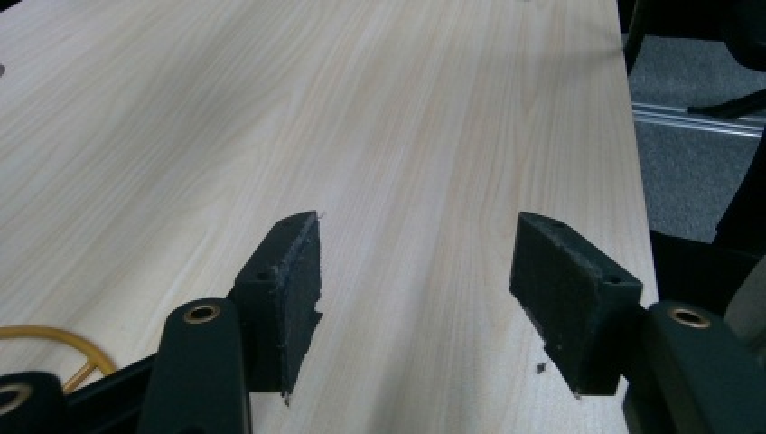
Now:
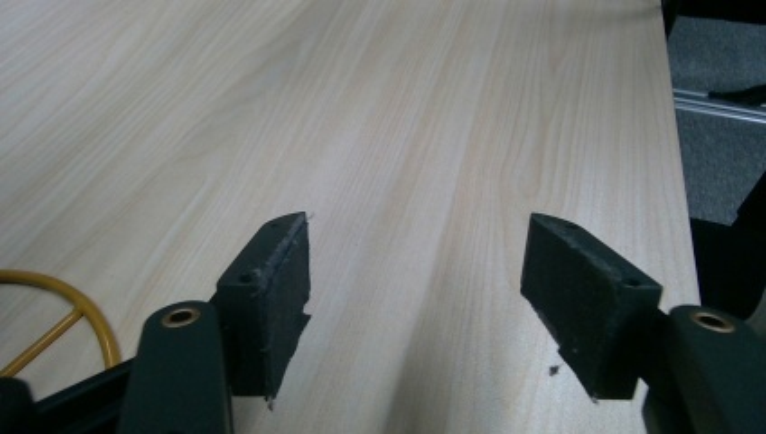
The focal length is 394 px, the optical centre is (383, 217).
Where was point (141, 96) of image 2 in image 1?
[144, 151]
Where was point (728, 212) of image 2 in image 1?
[714, 223]
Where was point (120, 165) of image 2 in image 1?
[126, 219]
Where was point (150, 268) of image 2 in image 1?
[158, 318]
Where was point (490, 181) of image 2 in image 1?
[470, 223]
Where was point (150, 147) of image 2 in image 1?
[154, 200]
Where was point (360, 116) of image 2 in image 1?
[349, 164]
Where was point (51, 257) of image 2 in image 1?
[64, 311]
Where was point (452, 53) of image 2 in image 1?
[433, 99]
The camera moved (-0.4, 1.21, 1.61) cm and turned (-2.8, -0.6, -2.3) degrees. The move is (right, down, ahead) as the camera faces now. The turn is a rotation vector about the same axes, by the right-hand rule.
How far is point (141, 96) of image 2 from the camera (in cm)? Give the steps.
Same point in image 1: (144, 151)
Lens distortion: small
With the camera's turn undone = (144, 151) rotated by (2.8, 0.6, 2.3) degrees = (150, 122)
Disparity in y = 122 - 96 = 26 px
Pixels from centre = 122 - 217 = -95 px
Depth = (focal length * move down - pixels from centre * move ahead) / disparity = (394 * 1.21 - (-95) * 1.61) / 26 = (476.74 - (-152.95)) / 26 = 629.69 / 26 = 24.2 cm
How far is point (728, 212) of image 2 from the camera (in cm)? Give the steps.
Same point in image 1: (714, 223)
Lens distortion: small
With the camera's turn undone = (714, 223) rotated by (2.8, 0.6, 2.3) degrees = (721, 217)
Disparity in x = 721 - 728 = -7 px, too small to triangulate
Depth ≈ 96.7 cm
